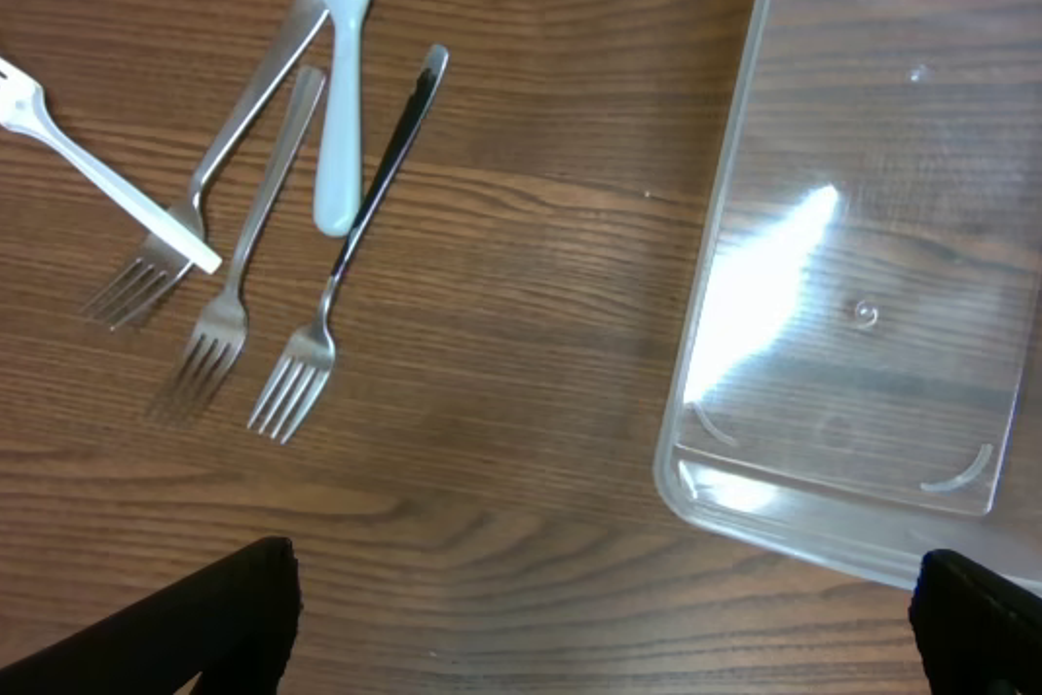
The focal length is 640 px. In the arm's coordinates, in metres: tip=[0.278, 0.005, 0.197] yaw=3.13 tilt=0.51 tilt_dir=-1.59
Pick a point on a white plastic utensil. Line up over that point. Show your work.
White plastic utensil: at (337, 187)
Where the gripper would land: (604, 439)
Gap right in the image ≈ -0.127 m
Gap up in the image ≈ 0.119 m
Image right, in the arm's axes = (cos(yaw), sin(yaw)) = (cos(3.13), sin(3.13)) = (-1.000, 0.012)
Image up, in the arm's axes = (-sin(yaw), cos(yaw)) = (-0.012, -1.000)
Move = gap right × image right + gap up × image up = -0.127 × (-1.000, 0.012) + 0.119 × (-0.012, -1.000) = (0.126, -0.121) m
New position = tip + move = (0.278, 0.005) + (0.126, -0.121) = (0.404, -0.116) m
Distance to move = √(0.126² + (-0.121)²) = 0.175 m
Lined up to begin with (within 0.02 m)? 0.175 ≥ 0.02, so no
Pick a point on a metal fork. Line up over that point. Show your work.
Metal fork: at (306, 361)
Where the gripper would land: (604, 439)
Gap right in the image ≈ -0.141 m
Gap up in the image ≈ 0.035 m
Image right, in the arm's axes = (cos(yaw), sin(yaw)) = (cos(3.13), sin(3.13)) = (-1.000, 0.012)
Image up, in the arm's axes = (-sin(yaw), cos(yaw)) = (-0.012, -1.000)
Move = gap right × image right + gap up × image up = -0.141 × (-1.000, 0.012) + 0.035 × (-0.012, -1.000) = (0.141, -0.037) m
New position = tip + move = (0.278, 0.005) + (0.141, -0.037) = (0.419, -0.032) m
Distance to move = √(0.141² + (-0.037)²) = 0.146 m
Lined up to begin with (within 0.02 m)? 0.146 ≥ 0.02, so no
